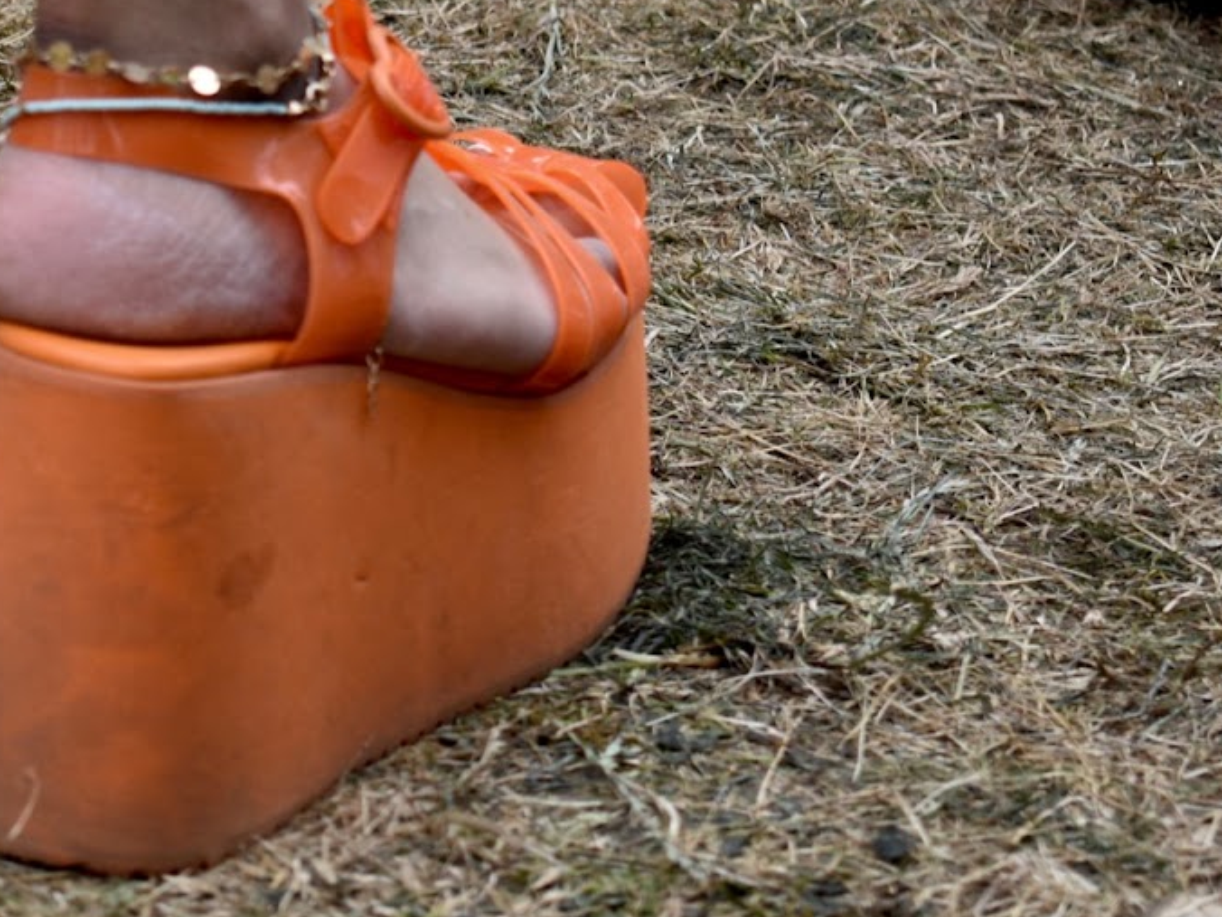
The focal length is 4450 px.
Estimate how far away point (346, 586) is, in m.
0.98
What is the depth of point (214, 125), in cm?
94.4
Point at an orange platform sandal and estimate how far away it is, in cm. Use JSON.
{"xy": [279, 487], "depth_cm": 96.1}
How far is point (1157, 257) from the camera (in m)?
1.26
